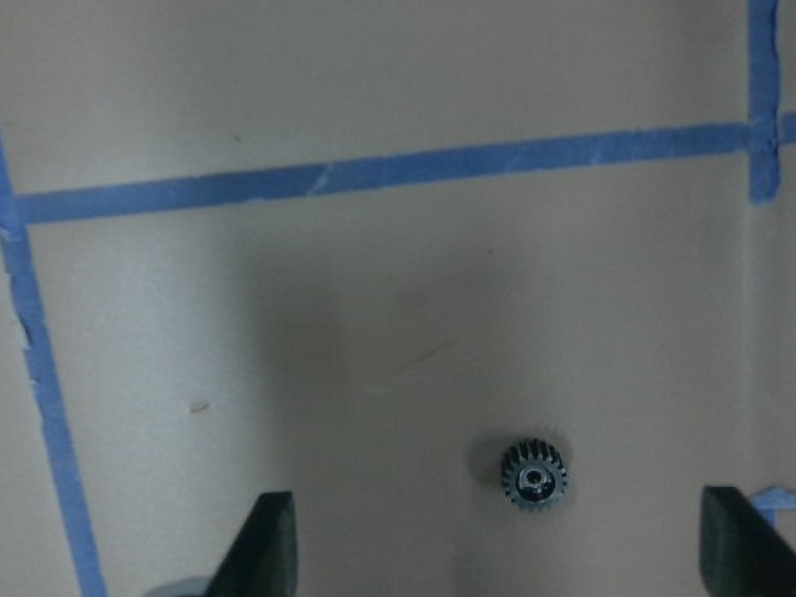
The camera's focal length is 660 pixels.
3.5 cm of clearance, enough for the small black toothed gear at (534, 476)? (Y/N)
Y
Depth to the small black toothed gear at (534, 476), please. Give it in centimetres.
22.8 cm
